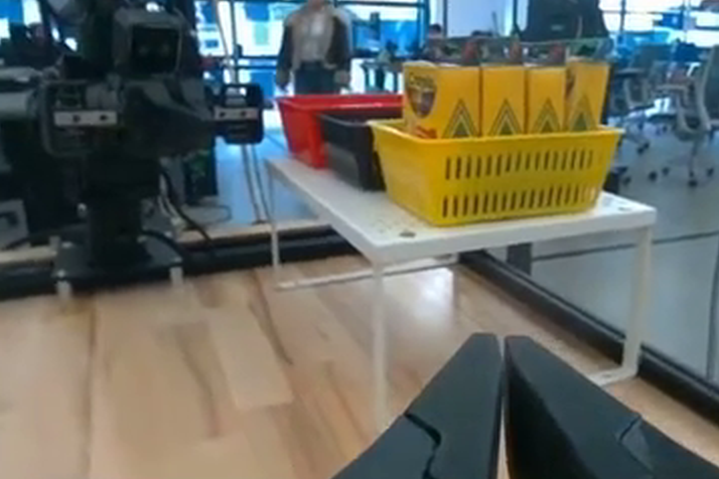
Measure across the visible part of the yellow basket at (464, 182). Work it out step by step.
Real size ≈ 5.4 cm
Edge pixels: (495, 219), (497, 136)
Apparent size = sqrt((497 - 495)^2 + (219 - 136)^2) = 83 px
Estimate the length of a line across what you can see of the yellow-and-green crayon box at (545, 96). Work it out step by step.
Real size ≈ 4.2 cm
Edge pixels: (545, 67), (545, 131)
Apparent size = 131 - 67 = 64 px
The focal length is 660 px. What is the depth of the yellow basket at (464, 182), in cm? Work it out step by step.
Distance = focal length * real size / apparent size = 660 * 5.4 / 83 = 42.9 cm
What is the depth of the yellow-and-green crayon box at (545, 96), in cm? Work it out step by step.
Distance = focal length * real size / apparent size = 660 * 4.2 / 64 = 43.3 cm
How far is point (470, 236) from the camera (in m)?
0.408
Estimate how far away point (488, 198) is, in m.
0.420
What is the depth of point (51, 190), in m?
1.073
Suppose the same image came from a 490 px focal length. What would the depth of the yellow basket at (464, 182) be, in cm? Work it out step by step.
Distance = focal length * real size / apparent size = 490 * 5.4 / 83 = 31.9 cm
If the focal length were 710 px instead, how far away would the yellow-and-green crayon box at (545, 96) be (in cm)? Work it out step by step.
Distance = focal length * real size / apparent size = 710 * 4.2 / 64 = 46.6 cm
